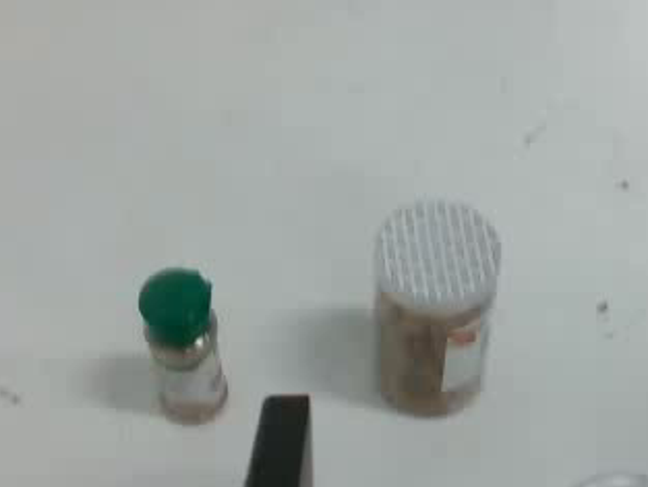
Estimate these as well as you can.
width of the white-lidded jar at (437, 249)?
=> About 6.0 centimeters.
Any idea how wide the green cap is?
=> About 3.5 centimeters.
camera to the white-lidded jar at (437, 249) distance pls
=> About 61.9 centimeters.
